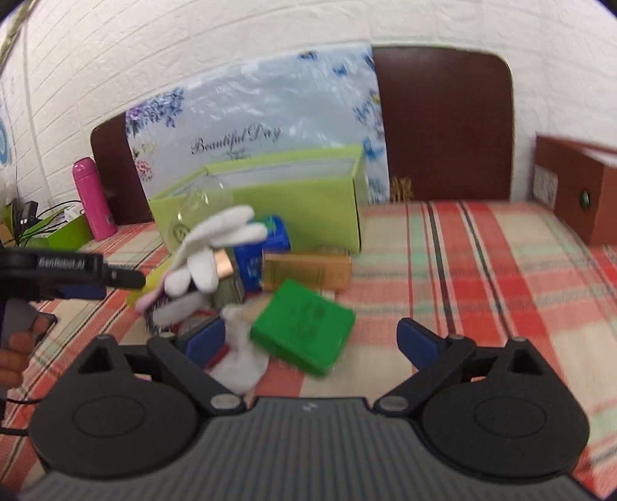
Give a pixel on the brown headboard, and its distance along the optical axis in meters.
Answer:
[444, 123], 0.354 meters

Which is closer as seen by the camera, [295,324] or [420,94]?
[295,324]

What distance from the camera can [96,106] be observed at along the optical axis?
47.1 centimetres

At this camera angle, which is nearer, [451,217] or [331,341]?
[331,341]

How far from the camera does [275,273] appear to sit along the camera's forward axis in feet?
0.836

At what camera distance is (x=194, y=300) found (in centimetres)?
19.4

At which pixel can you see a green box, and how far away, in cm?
(305, 328), 19.8 cm

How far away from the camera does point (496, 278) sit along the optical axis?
0.241 meters

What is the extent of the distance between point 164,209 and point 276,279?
0.660ft

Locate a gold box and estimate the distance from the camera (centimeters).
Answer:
(309,272), 25.7 centimeters

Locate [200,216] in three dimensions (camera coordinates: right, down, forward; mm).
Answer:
(-135, -43, 334)

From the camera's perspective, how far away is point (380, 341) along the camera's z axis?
212 mm

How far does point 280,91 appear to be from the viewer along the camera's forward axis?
38.2 cm

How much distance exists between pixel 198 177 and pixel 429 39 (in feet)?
1.422

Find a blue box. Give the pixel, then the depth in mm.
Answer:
(266, 247), 265 mm

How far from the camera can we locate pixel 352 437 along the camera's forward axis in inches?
1.83

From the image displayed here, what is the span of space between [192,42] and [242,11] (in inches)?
4.25

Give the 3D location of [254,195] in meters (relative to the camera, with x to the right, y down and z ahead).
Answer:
(-0.059, -0.060, 0.301)

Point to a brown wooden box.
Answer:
(579, 193)

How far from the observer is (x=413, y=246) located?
31.3 cm

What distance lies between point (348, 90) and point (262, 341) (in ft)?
1.151

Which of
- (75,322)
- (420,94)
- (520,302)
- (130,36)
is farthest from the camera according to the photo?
(130,36)
